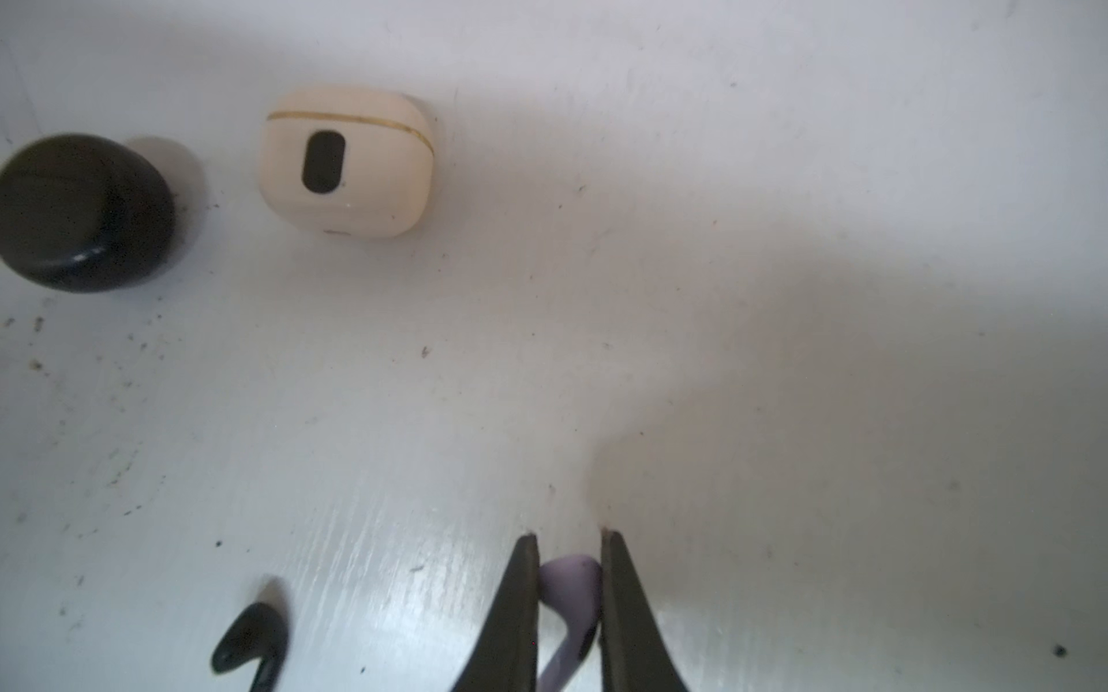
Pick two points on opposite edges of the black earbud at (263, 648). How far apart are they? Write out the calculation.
True span ≈ 1.9 cm
Opposite edges: (227, 630), (285, 660)
Span in pixels = √((285 - 227)² + (660 - 630)²) = 65 px
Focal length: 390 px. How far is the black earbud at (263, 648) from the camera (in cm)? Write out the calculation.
Depth = focal length · true span / span in pixels = 390 · 1.9 / 65 = 11.4 cm
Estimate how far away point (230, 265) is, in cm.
13.7
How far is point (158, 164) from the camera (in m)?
0.143
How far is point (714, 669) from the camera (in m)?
0.121
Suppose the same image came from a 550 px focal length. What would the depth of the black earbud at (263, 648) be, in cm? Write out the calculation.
Depth = focal length · true span / span in pixels = 550 · 1.9 / 65 = 16.1 cm
